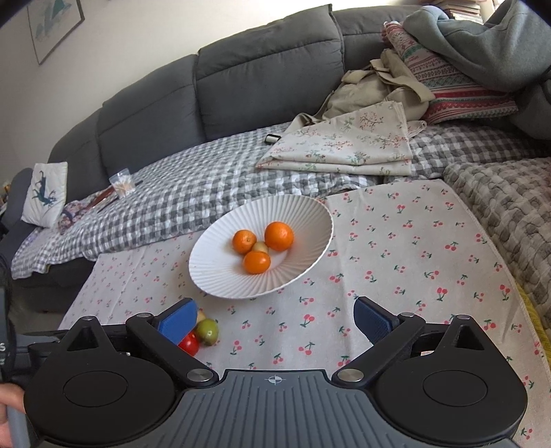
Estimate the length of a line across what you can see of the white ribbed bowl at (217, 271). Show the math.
Real size ≈ 21.0 cm
Edge pixels: (194, 282), (328, 211)
Size in pixels = √((328 - 194)² + (282 - 211)²) = 152 px
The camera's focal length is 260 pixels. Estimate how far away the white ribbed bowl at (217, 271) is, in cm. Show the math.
Depth = focal length · real size / size in pixels = 260 · 21.0 / 152 = 35.9 cm
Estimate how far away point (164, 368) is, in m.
0.06
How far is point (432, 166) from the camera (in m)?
0.40
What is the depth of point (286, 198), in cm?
43.0
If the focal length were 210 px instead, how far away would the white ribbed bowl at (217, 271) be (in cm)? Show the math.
Depth = focal length · real size / size in pixels = 210 · 21.0 / 152 = 29.0 cm
